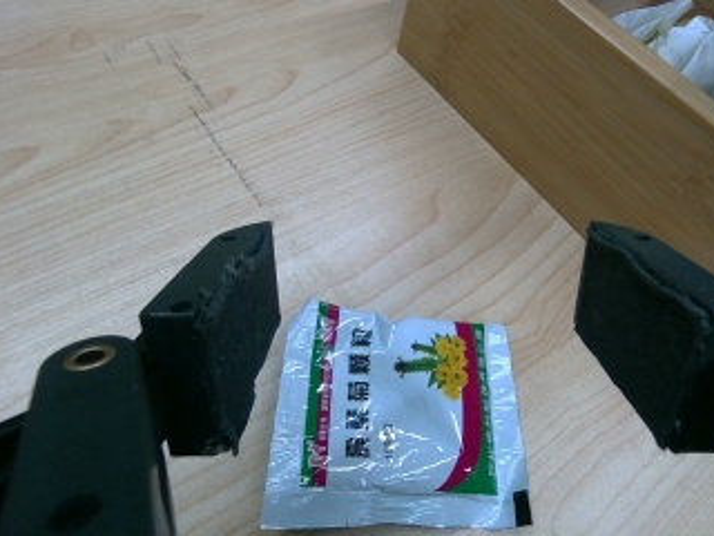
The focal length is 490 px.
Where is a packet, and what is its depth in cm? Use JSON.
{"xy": [398, 452], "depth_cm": 14.6}
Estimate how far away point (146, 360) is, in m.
0.072
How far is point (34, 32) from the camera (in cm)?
22.1
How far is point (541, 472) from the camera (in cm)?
16.2
